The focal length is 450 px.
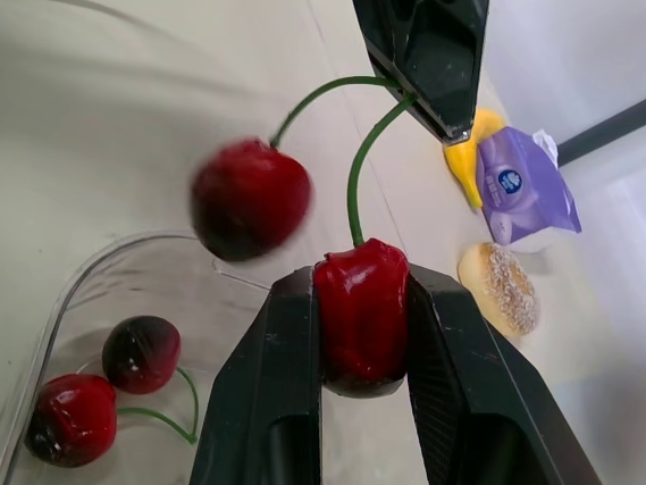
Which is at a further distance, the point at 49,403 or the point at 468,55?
the point at 49,403

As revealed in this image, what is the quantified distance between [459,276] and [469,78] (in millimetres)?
325

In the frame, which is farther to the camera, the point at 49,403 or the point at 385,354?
the point at 49,403

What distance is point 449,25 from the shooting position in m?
0.090

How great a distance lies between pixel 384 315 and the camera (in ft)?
0.268

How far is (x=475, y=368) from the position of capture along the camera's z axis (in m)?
0.063

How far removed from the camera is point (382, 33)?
9.2 cm

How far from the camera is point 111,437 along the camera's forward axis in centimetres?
15.8

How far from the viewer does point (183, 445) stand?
0.187 meters

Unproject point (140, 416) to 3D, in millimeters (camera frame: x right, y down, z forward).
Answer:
(-75, 71, 181)

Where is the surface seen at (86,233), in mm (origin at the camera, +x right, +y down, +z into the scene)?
(-105, -4, 196)

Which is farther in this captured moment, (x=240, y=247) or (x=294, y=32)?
(x=294, y=32)

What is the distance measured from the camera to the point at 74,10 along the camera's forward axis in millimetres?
240

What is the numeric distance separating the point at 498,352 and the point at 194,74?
26.9 centimetres

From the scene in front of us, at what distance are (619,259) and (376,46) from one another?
2.426 feet

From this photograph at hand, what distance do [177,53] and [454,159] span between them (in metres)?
0.293

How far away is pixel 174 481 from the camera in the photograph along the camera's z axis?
18.0 centimetres
